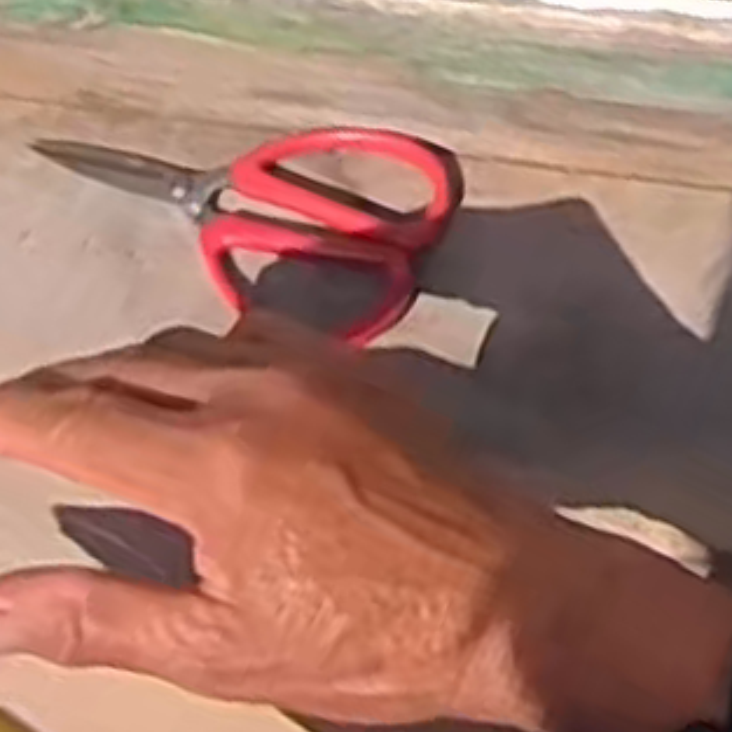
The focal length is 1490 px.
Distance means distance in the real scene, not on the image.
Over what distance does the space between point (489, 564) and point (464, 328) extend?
0.544 ft

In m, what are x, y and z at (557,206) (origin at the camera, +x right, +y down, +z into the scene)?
(0.064, -0.053, 0.492)

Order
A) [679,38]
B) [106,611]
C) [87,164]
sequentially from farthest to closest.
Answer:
[87,164] > [679,38] > [106,611]

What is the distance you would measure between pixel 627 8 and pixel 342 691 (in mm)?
218

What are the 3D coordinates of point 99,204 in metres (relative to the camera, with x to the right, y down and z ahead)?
(-0.089, -0.055, 0.521)

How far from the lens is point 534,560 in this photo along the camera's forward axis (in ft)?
1.06

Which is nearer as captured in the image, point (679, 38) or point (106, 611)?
point (106, 611)

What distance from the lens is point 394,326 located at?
0.48m

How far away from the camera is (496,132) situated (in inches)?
19.46

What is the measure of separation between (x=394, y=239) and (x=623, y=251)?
0.246ft

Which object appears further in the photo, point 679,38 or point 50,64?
point 50,64

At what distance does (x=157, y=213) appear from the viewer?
0.51 meters

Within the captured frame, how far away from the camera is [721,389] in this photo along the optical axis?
45.4 cm

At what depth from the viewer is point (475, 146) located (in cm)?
50.2

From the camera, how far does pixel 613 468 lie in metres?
0.45

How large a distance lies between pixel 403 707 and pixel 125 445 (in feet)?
0.27

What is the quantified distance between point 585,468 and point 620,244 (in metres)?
0.08

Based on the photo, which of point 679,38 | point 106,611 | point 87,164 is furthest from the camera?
point 87,164

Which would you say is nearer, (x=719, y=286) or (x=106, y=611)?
(x=106, y=611)

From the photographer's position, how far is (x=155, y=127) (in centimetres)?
53.1

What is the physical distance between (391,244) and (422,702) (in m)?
0.20

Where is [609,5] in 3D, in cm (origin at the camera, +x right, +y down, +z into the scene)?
(7.1, -10.6, 42.9)

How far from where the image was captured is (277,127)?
1.711 ft
